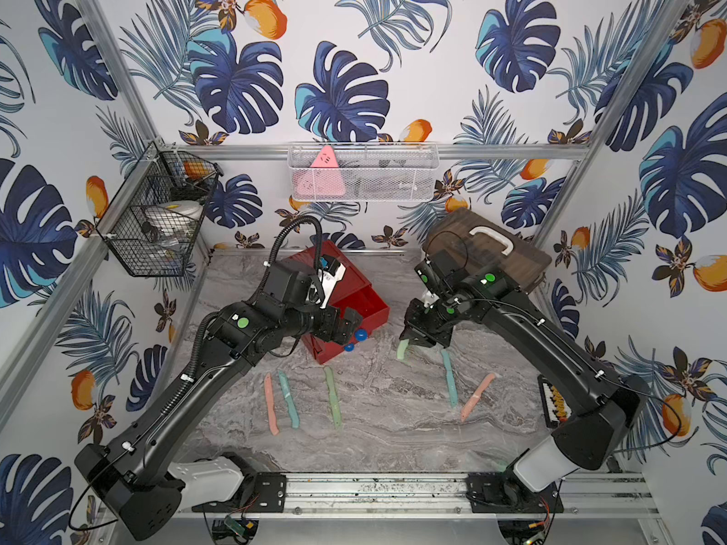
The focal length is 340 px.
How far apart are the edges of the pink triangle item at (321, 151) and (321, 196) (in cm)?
11.6
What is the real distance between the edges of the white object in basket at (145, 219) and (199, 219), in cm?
12.9
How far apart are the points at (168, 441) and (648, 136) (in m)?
1.109
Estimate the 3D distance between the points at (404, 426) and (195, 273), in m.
0.873
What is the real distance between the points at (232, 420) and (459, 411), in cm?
58.3
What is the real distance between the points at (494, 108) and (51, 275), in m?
1.055
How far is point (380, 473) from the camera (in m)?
0.793
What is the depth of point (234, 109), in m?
0.875
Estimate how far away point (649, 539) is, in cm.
71.3
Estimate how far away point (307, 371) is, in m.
0.950
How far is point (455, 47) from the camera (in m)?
0.774
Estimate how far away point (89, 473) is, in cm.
38.3
